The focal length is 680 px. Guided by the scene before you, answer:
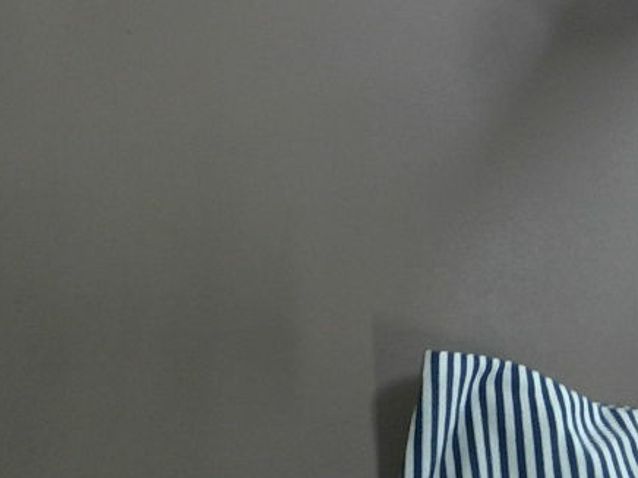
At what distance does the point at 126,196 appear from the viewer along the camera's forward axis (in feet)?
0.933

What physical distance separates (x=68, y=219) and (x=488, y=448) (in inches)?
7.39

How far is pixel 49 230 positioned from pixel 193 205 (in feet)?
0.191

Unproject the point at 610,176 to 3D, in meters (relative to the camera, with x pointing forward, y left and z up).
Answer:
(0.325, -0.140, 0.030)

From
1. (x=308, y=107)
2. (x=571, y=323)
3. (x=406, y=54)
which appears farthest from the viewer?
(x=406, y=54)

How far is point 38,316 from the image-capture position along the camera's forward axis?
261mm

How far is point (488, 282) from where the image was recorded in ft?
0.968

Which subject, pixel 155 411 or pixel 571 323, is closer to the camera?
pixel 155 411

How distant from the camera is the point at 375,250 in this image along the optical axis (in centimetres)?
29.2

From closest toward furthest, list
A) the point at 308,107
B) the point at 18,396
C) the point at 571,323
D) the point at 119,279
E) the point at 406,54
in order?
the point at 18,396, the point at 119,279, the point at 571,323, the point at 308,107, the point at 406,54

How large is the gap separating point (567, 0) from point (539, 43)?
37mm

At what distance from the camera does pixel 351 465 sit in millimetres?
259

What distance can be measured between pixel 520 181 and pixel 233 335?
15.0 cm

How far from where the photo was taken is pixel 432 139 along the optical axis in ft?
1.043

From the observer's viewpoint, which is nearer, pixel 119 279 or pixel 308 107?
pixel 119 279

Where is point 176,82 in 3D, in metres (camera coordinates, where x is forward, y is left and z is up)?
(0.309, 0.065, 0.072)

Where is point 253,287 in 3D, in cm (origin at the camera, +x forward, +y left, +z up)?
(27.8, 2.6, -2.0)

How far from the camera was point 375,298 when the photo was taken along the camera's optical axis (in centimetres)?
28.4

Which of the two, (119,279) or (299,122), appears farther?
(299,122)

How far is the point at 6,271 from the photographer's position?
0.265m

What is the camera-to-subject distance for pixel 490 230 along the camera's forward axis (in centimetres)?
30.5

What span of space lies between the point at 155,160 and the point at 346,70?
101 mm
